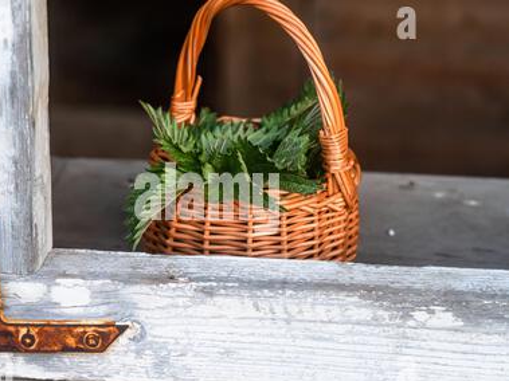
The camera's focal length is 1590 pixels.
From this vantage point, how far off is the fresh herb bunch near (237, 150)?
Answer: 103.3 cm
